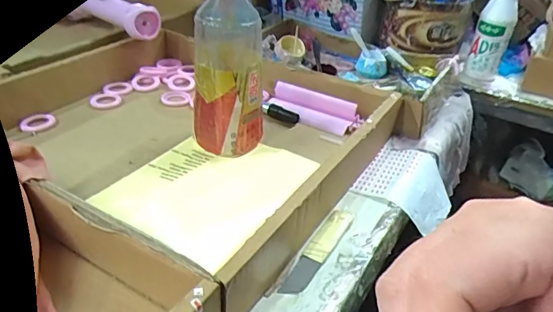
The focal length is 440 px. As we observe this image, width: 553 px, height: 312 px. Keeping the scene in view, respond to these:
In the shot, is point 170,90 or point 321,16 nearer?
point 170,90

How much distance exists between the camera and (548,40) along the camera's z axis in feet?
2.19

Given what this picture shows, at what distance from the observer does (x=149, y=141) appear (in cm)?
48.7

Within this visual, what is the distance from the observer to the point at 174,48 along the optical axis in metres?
0.68

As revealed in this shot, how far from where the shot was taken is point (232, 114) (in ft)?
1.44

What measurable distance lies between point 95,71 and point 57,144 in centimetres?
13.6

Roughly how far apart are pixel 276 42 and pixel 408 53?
0.669ft

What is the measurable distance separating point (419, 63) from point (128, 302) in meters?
0.55

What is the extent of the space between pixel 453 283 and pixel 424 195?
0.35 metres

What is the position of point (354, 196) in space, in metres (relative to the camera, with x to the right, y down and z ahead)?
(0.077, 0.040, 0.441)

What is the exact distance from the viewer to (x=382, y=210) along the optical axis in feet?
1.40

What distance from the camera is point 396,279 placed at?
0.14 metres

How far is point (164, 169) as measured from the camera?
435 mm

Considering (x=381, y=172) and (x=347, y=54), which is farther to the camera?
(x=347, y=54)

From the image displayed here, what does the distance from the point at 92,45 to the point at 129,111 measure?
0.12 meters

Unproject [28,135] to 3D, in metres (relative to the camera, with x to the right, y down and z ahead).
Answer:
(-0.271, -0.022, 0.486)

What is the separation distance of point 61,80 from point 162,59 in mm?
152

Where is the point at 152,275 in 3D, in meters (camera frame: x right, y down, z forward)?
(-0.083, 0.080, 0.298)

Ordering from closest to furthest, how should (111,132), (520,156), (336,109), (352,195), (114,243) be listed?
1. (114,243)
2. (352,195)
3. (111,132)
4. (336,109)
5. (520,156)

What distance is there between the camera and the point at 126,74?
61.6cm

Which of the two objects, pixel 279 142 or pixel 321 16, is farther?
pixel 321 16

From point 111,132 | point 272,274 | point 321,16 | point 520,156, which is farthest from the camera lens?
point 520,156

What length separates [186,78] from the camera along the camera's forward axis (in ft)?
2.02
